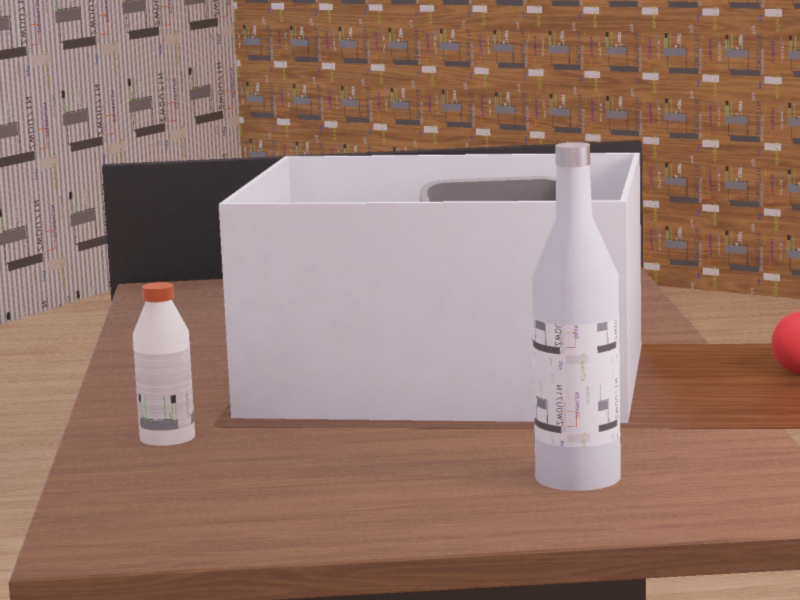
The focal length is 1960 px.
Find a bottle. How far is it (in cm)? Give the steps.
Location: (575, 340)
Edge pixels: (572, 142), (578, 490)
Span in the image = √((578 - 572)² + (490 - 142)²) = 348 px
Actual span ≈ 30.6 cm
Depth = focal length · actual span / span in the image = 1960 · 30.6 / 348 = 172.3 cm
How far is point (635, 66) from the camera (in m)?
5.43
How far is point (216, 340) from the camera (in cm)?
230.7
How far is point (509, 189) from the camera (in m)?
2.08
